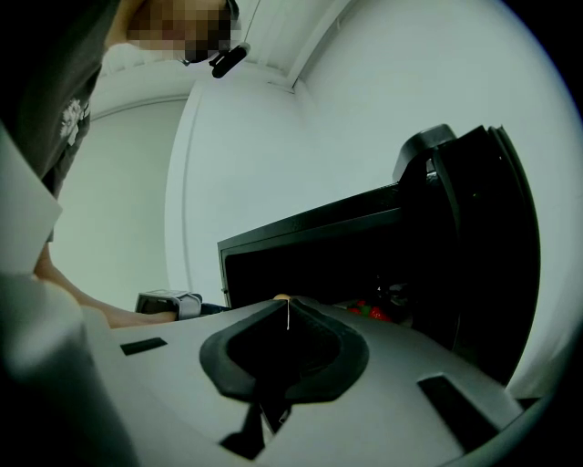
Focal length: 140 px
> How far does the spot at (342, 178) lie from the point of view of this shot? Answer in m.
Approximately 0.892 metres.
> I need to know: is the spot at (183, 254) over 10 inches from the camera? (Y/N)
Y
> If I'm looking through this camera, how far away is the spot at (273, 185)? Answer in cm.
The camera is 83.9 centimetres from the spot at (273, 185).
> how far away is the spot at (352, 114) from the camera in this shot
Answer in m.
It's 0.731 metres away.
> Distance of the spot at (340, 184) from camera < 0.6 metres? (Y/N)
N
